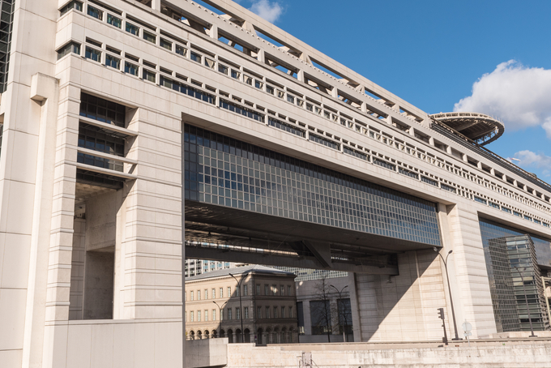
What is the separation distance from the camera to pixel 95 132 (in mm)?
34821

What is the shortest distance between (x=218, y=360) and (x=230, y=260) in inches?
719

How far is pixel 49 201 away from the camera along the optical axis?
31209mm

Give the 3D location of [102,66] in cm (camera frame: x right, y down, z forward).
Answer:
(-1171, -798, 3440)

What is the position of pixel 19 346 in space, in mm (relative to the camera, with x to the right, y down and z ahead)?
(-14432, 9163, 29200)

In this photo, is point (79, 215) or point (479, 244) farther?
point (479, 244)

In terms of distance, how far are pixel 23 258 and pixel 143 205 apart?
786cm

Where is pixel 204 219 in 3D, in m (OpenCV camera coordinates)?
(-6.67, 3.28, 48.95)

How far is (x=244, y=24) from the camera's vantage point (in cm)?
5243

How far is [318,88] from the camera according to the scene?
58.6m

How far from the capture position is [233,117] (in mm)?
43566

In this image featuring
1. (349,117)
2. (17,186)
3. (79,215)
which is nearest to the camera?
(17,186)

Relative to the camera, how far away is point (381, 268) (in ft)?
251

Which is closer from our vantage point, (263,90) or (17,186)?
(17,186)

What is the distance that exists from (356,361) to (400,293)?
42.1 m

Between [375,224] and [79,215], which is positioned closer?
[79,215]

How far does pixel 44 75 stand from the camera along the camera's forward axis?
32.3 meters

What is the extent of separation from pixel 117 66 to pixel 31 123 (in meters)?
7.36

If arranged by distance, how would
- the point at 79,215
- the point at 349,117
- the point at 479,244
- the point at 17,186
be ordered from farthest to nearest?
the point at 479,244 > the point at 349,117 > the point at 79,215 > the point at 17,186

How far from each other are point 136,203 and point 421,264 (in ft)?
169

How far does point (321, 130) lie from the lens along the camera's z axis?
5409 cm

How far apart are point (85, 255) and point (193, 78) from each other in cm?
1609

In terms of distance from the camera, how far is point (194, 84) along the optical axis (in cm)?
4104
